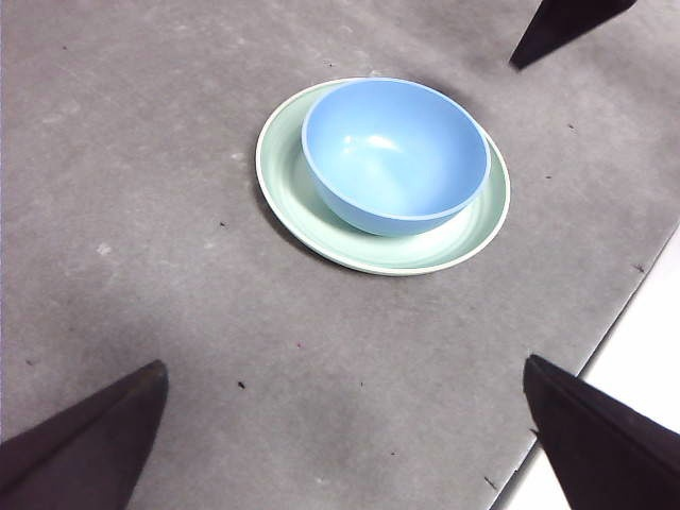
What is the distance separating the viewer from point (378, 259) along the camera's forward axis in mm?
349

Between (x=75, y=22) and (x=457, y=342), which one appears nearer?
(x=457, y=342)

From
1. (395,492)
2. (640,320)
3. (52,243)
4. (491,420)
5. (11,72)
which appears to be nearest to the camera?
(395,492)

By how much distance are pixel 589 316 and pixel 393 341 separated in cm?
15.0

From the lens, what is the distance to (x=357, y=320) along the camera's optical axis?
0.328 metres

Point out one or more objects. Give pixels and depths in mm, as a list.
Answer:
- plate (292, 196): 365 mm
- bowl (393, 154): 403 mm

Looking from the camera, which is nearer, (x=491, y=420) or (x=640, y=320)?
(x=491, y=420)

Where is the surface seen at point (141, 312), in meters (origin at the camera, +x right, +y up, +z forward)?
(-0.132, -0.037, 0.310)

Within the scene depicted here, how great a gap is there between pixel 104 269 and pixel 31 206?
0.076 m

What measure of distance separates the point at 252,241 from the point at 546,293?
0.726 ft

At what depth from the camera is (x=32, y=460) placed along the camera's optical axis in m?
0.078

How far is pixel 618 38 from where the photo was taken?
0.568 metres

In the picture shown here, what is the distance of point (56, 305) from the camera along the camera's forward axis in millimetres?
305

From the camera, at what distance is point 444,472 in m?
0.284

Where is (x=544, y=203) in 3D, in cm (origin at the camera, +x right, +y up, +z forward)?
(16.7, 4.4, 41.1)

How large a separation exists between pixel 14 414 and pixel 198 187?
0.614 ft

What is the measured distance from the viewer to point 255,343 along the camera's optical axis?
0.309 metres

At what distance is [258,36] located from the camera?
47.6 cm
